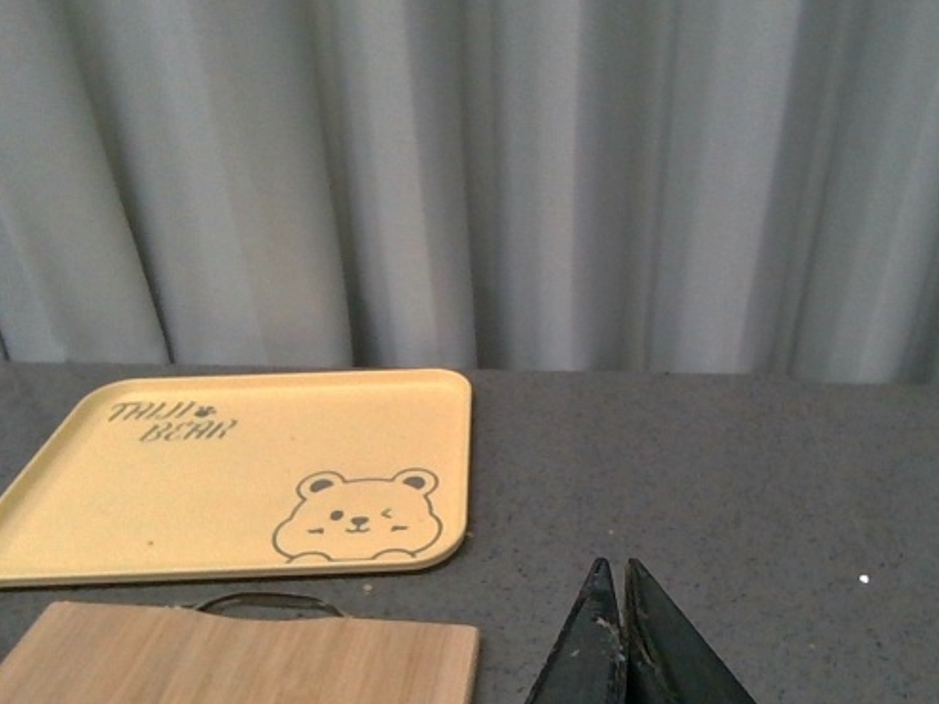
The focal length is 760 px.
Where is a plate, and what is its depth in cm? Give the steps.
Location: (178, 477)
Opposite edges: (11, 484), (467, 468)
Size in the image = sqrt((467 - 11)**2 + (484 - 468)**2) = 456 px
Physical size ~ 31.7 cm
Distance = focal length * physical size / size in the image = 760 * 31.7 / 456 = 52.8 cm
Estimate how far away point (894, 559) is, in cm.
46.7
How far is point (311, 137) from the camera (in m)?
0.57
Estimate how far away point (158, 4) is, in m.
0.51
